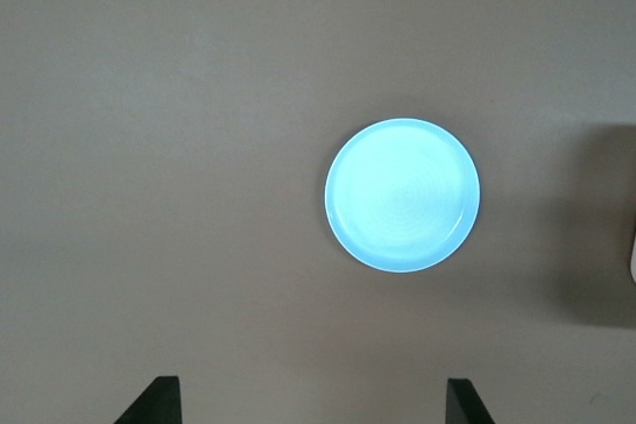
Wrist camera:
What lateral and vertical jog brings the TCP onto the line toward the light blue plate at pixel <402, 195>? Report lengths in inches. right: 3.3 inches, up: 2.9 inches
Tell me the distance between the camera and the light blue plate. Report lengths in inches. 21.9 inches
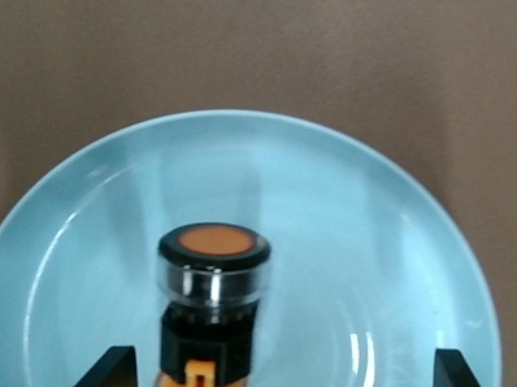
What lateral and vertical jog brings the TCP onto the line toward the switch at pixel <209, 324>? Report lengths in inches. left: 0.9 inches, up: 0.8 inches
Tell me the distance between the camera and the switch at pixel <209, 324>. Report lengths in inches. 6.0 inches
